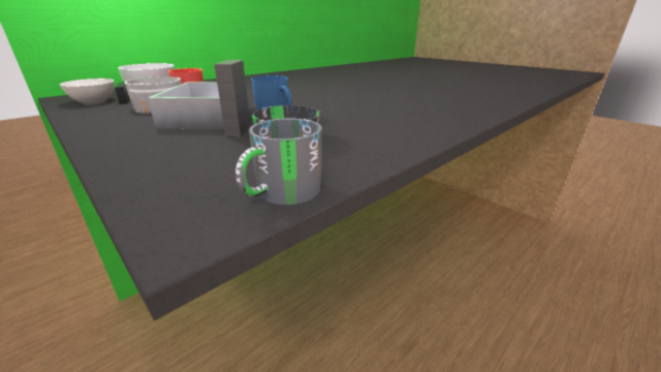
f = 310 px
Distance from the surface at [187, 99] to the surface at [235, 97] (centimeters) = 11.7 cm
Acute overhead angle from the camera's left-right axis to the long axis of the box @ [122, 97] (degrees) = 66 deg
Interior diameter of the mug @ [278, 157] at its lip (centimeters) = 7.6 cm
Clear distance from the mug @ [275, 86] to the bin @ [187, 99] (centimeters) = 4.2 cm
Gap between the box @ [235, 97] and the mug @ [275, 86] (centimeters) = 4.7 cm
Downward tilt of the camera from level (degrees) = 27 deg
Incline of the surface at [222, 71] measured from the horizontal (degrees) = 90 deg
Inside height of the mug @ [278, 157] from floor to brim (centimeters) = 7.5 cm
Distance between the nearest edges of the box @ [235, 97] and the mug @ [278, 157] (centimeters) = 19.2 cm
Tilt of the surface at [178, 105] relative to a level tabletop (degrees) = 90 deg
